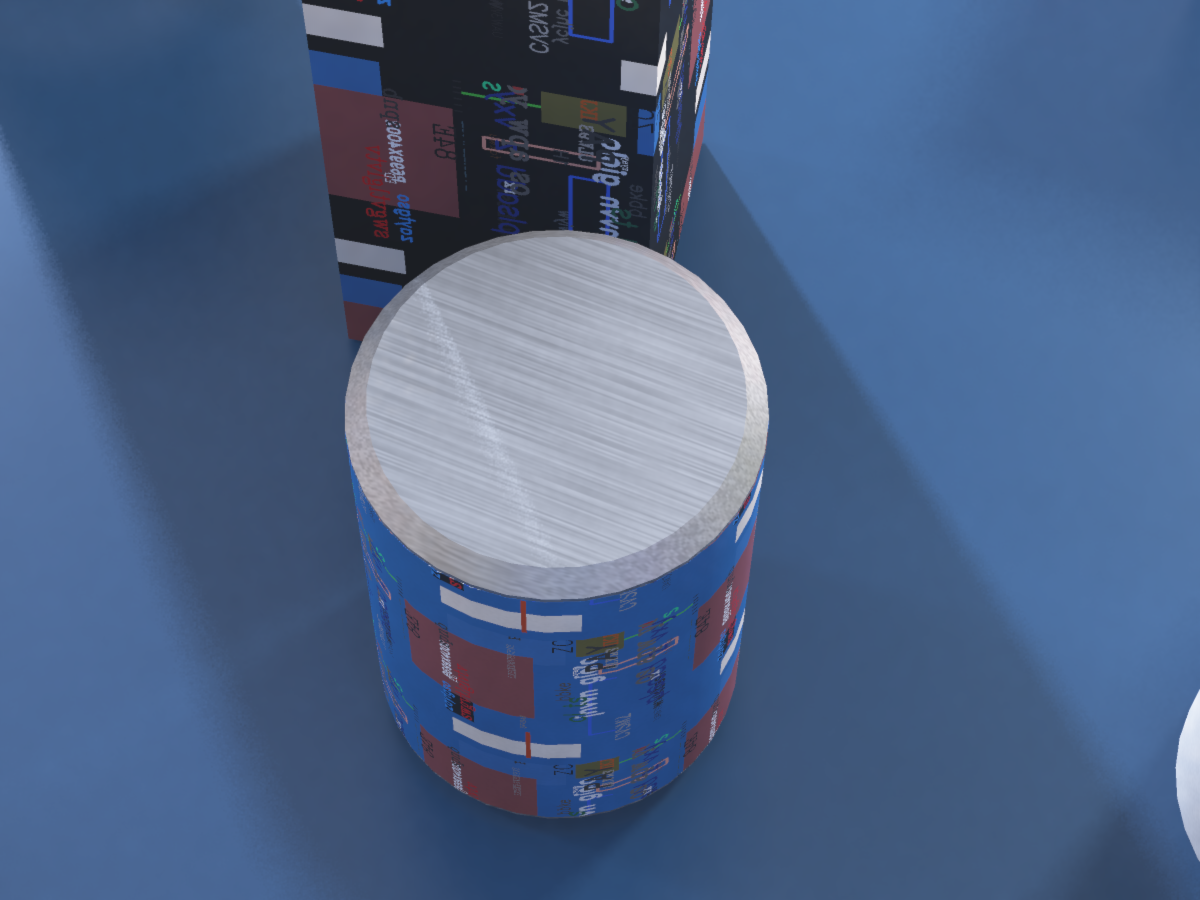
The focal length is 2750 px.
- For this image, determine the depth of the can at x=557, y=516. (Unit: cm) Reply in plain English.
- Roughly 46.4 cm from the viewpoint.
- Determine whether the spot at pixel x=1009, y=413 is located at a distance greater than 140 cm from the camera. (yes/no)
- No.
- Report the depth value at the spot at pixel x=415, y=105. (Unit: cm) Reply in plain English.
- 52.4 cm or so.
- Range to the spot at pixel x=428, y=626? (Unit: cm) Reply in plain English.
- 48.9 cm.
